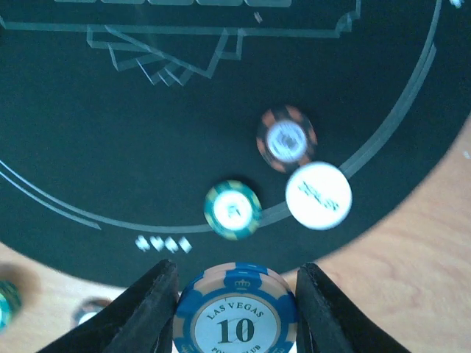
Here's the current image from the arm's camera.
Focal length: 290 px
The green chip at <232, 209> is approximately 3.9 cm in width.
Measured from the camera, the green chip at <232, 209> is 20.8 cm away.
